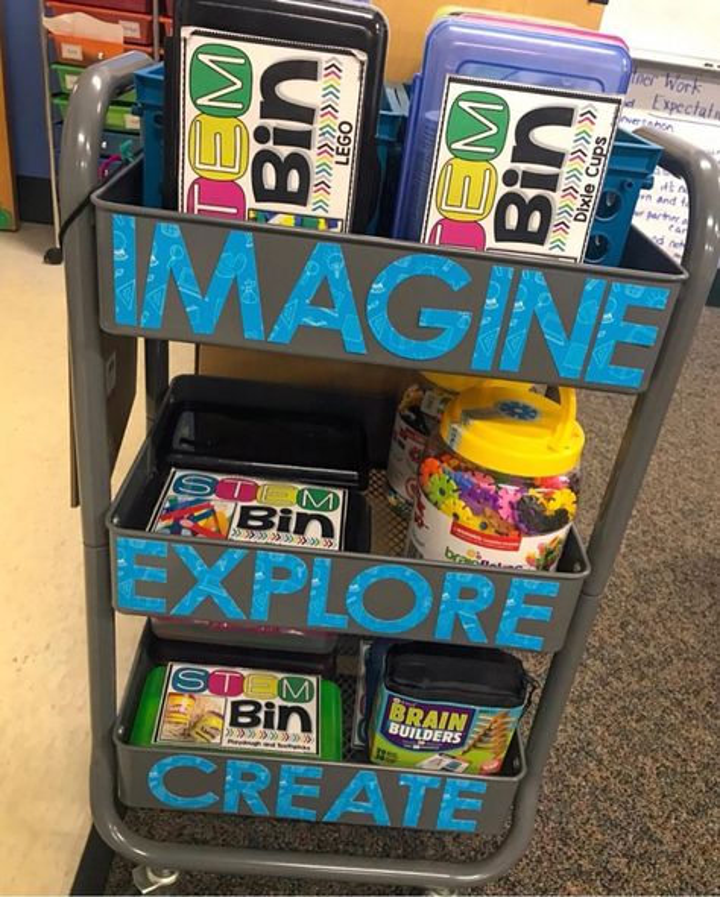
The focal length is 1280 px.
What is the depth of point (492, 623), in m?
1.03
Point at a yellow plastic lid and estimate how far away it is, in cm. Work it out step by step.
Pixel: (515, 430)
Opposite edges: (442, 419), (584, 440)
Apparent size = √((584 - 442)² + (440 - 419)²) = 144 px
Actual size ≈ 11.5 cm
Distance = focal length · actual size / apparent size = 1280 · 11.5 / 144 = 102.2 cm
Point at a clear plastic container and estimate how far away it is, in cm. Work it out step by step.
Pixel: (498, 480)
Opposite edges: (453, 562), (562, 387)
Apparent size = √((562 - 453)² + (562 - 387)²) = 206 px
Actual size ≈ 16.5 cm
Distance = focal length · actual size / apparent size = 1280 · 16.5 / 206 = 102.5 cm
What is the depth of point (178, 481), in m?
1.15
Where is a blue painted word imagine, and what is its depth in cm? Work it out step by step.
Pixel: (354, 314)
Opposite edges: (117, 273), (655, 337)
Apparent size = √((655 - 117)² + (337 - 273)²) = 542 px
Actual size ≈ 38.7 cm
Distance = focal length · actual size / apparent size = 1280 · 38.7 / 542 = 91.4 cm
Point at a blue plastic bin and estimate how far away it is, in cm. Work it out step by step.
Pixel: (385, 141)
Opposite edges: (142, 126), (400, 154)
Apparent size = √((400 - 142)² + (154 - 126)²) = 260 px
Actual size ≈ 20.0 cm
Distance = focal length · actual size / apparent size = 1280 · 20.0 / 260 = 98.5 cm
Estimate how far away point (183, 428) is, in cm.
126.1
